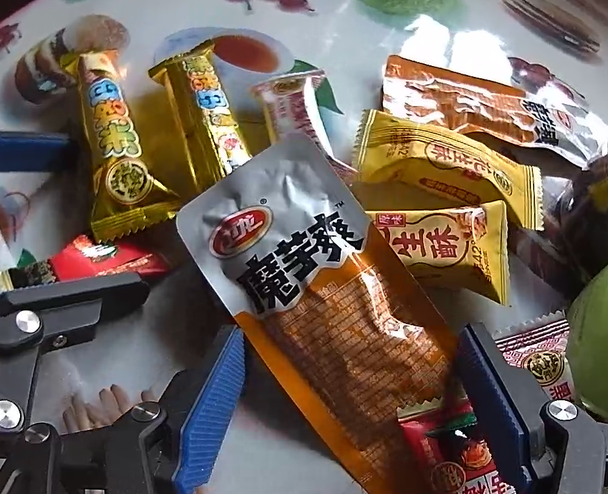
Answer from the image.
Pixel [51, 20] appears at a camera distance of 23.4 centimeters.
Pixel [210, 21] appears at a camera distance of 21.7 centimeters.
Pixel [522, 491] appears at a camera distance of 5.9 centimeters.
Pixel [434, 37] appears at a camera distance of 21.2 centimeters.
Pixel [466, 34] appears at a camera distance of 21.6 centimeters.
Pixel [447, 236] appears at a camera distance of 12.1 centimeters.
